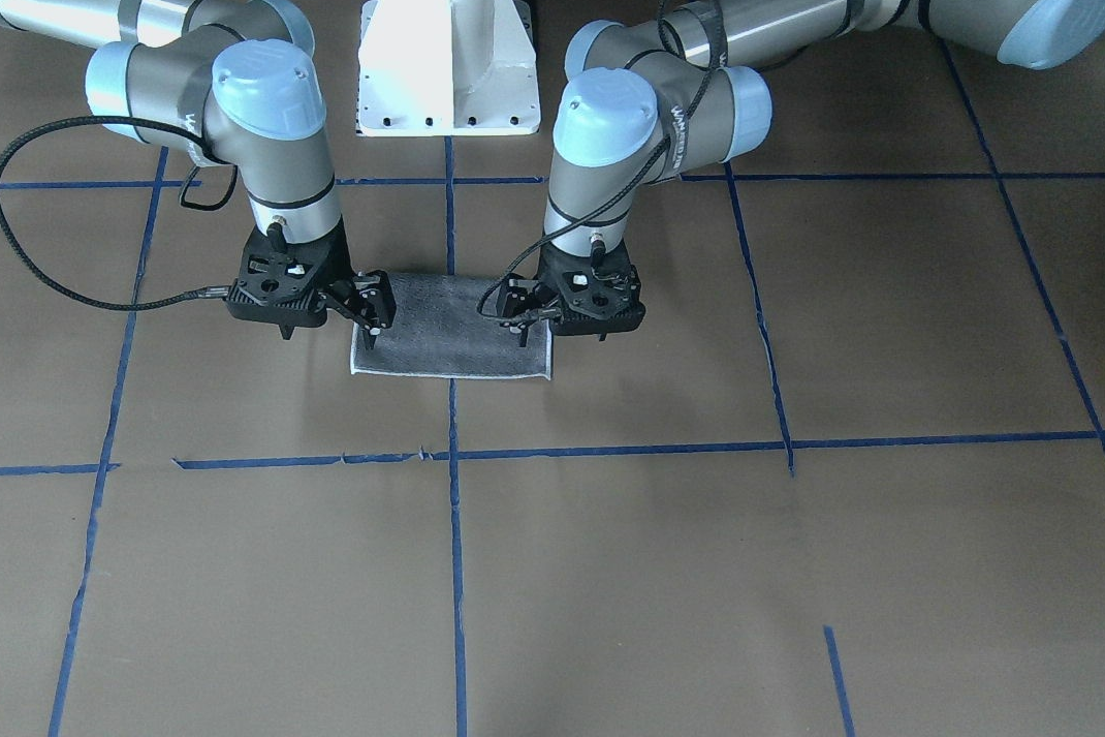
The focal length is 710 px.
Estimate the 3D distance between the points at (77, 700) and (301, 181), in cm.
56.9
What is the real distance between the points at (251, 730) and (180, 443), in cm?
32.1
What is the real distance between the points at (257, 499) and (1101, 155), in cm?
129.3
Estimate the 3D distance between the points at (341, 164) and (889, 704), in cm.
93.4
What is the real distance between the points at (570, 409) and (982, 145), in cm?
77.3
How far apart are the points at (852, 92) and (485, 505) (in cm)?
85.4
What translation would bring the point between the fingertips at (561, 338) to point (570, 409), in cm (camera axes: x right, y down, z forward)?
1.5, 8.4, 4.4
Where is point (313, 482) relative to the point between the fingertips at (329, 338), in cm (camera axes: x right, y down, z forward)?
-2.7, 16.2, 3.4
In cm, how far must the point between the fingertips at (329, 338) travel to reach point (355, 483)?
16.9
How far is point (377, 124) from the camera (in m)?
1.02
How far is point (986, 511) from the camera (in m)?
0.84
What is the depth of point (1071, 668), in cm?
76.9
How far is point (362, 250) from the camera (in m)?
0.95
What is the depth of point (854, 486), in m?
0.84
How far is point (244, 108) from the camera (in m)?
0.52
